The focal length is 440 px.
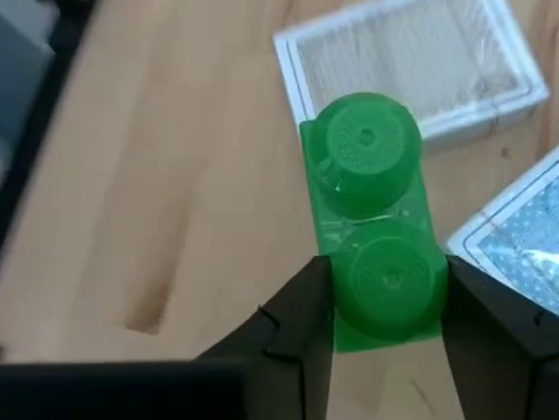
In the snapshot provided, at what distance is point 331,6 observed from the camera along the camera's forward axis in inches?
7.70

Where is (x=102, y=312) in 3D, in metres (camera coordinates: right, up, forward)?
(-0.072, -0.043, 0.193)

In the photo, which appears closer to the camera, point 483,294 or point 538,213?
point 483,294

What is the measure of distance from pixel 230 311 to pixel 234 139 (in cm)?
7.3

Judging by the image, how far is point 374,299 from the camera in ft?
0.292

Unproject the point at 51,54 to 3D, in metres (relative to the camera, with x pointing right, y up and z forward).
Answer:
(-0.118, 0.082, 0.244)

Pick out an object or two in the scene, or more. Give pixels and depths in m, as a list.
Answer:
- green block (367, 217): 0.105 m

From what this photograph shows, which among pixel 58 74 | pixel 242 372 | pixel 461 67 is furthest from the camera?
pixel 58 74

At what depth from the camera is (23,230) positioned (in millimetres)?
218

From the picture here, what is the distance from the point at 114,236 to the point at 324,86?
4.38 inches

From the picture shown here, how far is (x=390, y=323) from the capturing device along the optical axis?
0.288 ft

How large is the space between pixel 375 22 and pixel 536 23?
67 mm

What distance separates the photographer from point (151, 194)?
20.0cm

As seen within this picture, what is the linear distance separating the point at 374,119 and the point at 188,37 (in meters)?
0.150

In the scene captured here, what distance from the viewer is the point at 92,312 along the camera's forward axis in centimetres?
19.4

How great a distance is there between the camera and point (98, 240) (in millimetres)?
203

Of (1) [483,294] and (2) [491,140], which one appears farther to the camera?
(2) [491,140]

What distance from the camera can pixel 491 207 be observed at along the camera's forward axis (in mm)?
135
